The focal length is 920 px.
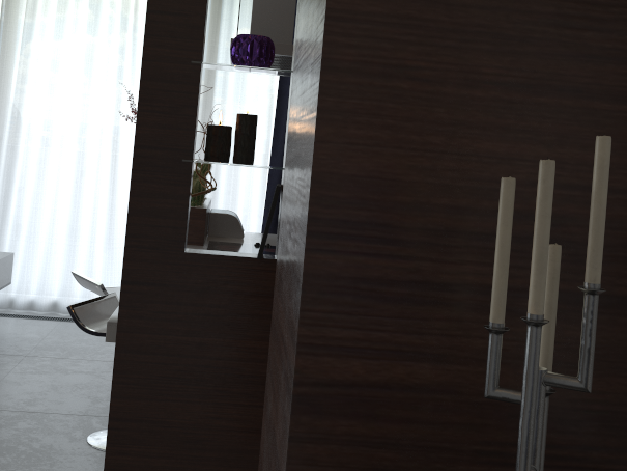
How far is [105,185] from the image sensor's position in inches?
263

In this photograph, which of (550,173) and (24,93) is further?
(24,93)

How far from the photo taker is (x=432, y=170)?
3.51 ft

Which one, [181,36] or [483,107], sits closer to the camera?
[483,107]

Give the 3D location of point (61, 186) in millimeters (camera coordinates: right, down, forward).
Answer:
(-1818, -358, 6621)

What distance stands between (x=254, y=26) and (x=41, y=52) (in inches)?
83.0

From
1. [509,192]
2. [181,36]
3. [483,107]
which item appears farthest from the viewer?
[181,36]

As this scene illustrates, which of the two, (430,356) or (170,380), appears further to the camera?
(170,380)

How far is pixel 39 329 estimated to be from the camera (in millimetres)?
6161

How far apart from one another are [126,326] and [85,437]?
5.04 feet

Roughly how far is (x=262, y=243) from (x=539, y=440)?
1.90 m

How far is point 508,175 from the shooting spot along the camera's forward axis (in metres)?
1.08

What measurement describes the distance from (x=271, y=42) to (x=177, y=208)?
568 millimetres

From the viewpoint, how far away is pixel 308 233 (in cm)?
106

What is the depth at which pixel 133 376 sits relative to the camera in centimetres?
276

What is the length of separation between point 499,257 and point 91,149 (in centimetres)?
608

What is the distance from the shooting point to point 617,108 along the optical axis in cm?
108

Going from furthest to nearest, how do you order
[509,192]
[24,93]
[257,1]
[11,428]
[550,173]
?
[24,93] > [257,1] > [11,428] > [509,192] > [550,173]

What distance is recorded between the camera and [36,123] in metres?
6.60

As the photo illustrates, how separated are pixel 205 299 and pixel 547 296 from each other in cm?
193

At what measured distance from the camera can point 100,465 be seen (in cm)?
377

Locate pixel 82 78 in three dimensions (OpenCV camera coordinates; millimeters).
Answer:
(-1680, -1138, 6573)

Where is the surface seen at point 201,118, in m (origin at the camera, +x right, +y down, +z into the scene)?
(-0.82, -0.85, 6.63)
